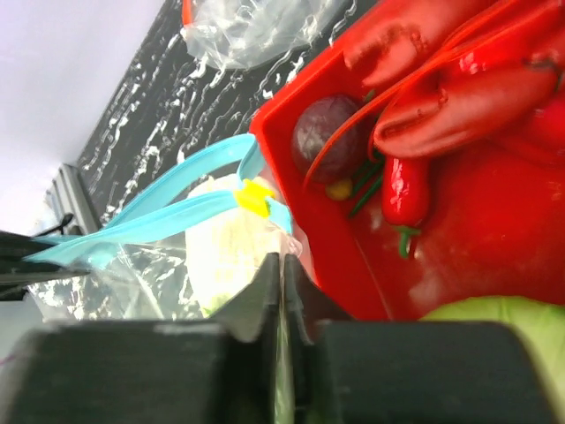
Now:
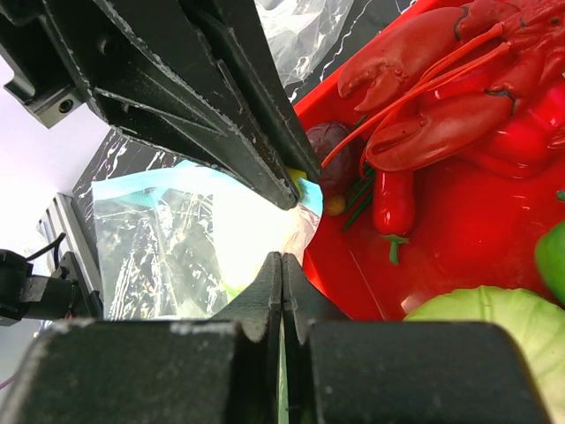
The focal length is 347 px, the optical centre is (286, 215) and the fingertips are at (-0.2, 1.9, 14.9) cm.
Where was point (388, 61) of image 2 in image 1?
[404, 23]
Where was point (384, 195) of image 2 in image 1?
[394, 182]
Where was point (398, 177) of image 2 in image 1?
[411, 163]
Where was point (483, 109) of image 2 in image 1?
[518, 85]
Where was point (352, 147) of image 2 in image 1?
[360, 127]
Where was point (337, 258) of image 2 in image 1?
[340, 249]
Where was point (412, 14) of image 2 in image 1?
out of view
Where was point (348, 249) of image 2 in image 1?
[353, 238]
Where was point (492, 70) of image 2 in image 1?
[532, 35]
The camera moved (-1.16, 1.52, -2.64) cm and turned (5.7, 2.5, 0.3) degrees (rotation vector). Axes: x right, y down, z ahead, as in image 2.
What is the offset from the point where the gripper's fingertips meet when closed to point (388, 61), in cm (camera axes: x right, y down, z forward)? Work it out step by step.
Same point in image 1: (404, 23)
Lens distortion: small
Corrected for the turn = (404, 23) rotated by (-5.7, -2.5, -0.3) degrees = (381, 68)
Disparity in x = 381 - 388 = -7 px, too small to triangulate
Depth by eye: about 21.9 cm
Right of the camera: about 6.6 cm
Down from the camera: about -9.8 cm
Offset = (right, down, depth) - fingertips = (6.6, -9.8, 21.9) - (-0.2, 1.9, 14.9) = (6.8, -11.7, 7.0) cm
Would closing now pinch that exact spot? no
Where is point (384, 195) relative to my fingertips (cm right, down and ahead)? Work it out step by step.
Same point in image 1: (394, 182)
Lens distortion: small
Corrected for the turn = (394, 182) rotated by (-5.7, -2.5, -0.3) degrees = (377, 216)
Disparity in y = 216 - 195 = 21 px
Pixels from centre = 216 - 215 = 1 px
Depth = (focal length * move down - pixels from centre * move ahead) / disparity = (347 * 1.52 - 1 * (-2.64)) / 21 = (527.44 - (-2.64)) / 21 = 530.08 / 21 = 25.2 cm
Right of the camera = (x - centre x) * depth / focal length = (384 - 286) * 25.2 / 347 = 7.1 cm
Down from the camera = (y - centre y) * depth / focal length = (195 - 215) * 25.2 / 347 = -1.5 cm
Offset = (right, down, depth) - fingertips = (7.1, -1.5, 25.2) - (-0.2, 1.9, 14.9) = (7.3, -3.4, 10.3) cm
Would closing now pinch that exact spot? no
